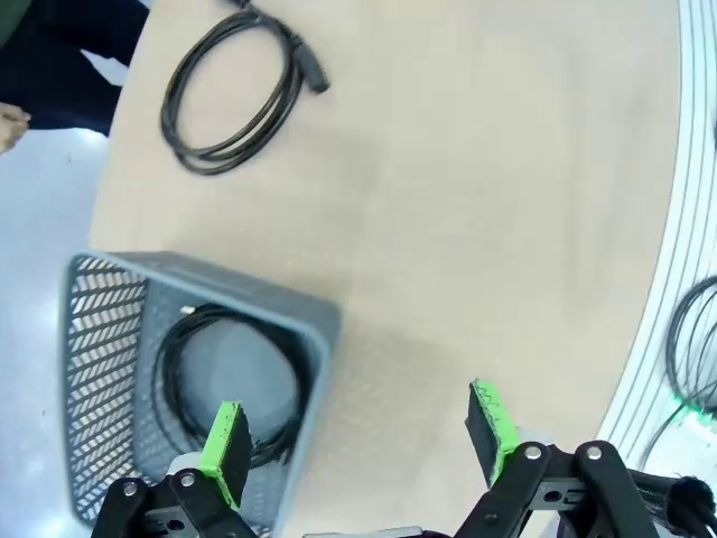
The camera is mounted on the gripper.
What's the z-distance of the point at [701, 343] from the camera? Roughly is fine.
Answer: approximately 477 mm
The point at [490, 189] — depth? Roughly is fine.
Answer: approximately 346 mm
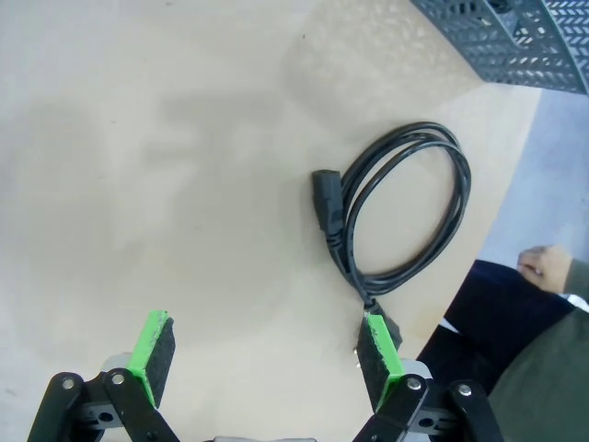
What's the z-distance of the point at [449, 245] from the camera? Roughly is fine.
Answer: approximately 328 mm
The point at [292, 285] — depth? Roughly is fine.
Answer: approximately 273 mm
